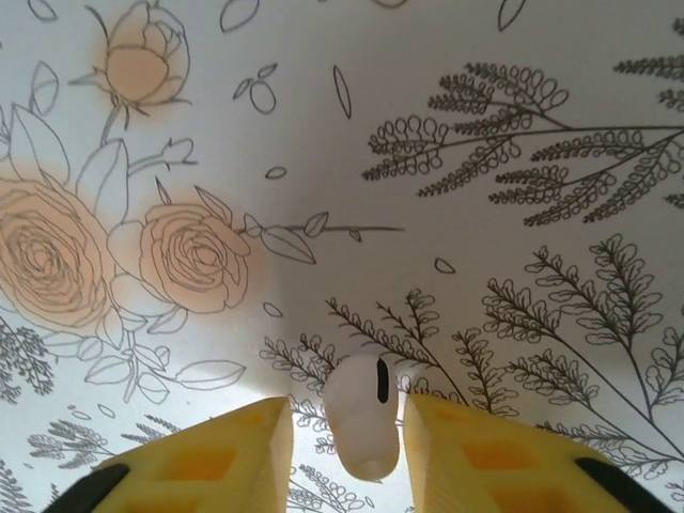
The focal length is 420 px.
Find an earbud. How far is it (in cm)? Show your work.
Position in the image: (359, 392)
Endpoints: (359, 354), (362, 479)
Span in pixels = sqrt((362 - 359)^2 + (479 - 354)^2) = 125 px
Physical span ≈ 2.6 cm
Depth = focal length * physical span / span in pixels = 420 * 2.6 / 125 = 8.7 cm
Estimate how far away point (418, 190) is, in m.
0.074
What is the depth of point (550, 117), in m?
0.065
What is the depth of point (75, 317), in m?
0.106
